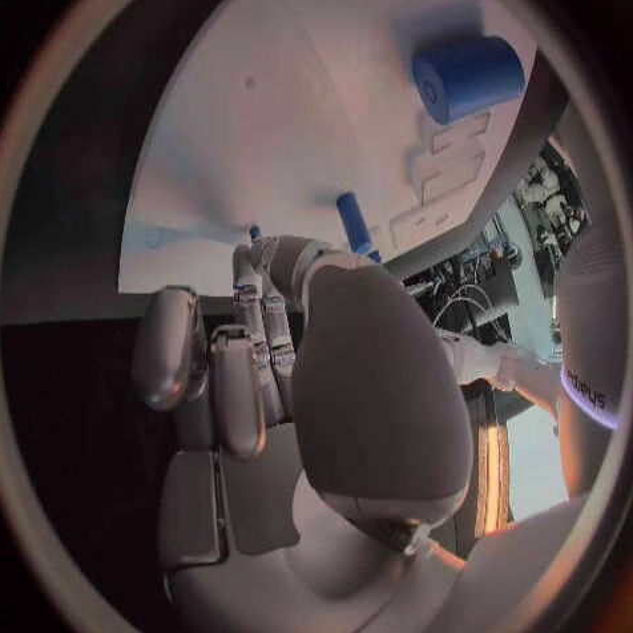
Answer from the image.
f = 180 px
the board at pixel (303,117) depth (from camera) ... 2.7 in
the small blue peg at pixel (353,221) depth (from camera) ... 4.7 in
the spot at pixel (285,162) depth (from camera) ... 3.5 in
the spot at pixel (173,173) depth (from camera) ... 2.5 in
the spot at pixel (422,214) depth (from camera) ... 7.6 in
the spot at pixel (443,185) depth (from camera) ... 4.9 in
